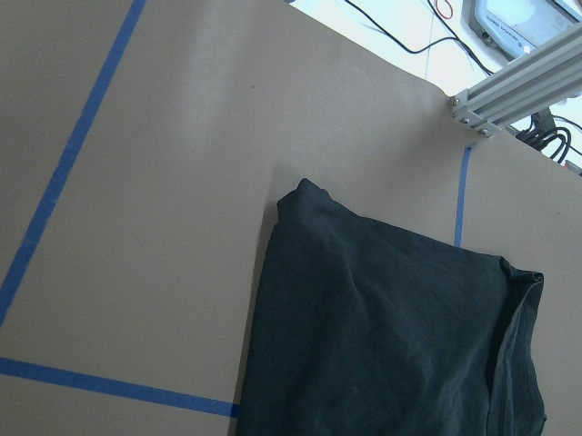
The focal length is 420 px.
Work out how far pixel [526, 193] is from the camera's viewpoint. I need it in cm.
56.6

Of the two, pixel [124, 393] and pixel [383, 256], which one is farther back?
pixel [383, 256]

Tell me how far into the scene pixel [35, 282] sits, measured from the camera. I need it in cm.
29.5

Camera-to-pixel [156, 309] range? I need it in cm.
32.7

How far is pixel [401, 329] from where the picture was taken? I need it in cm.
40.9

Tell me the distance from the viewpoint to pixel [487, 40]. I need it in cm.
78.1

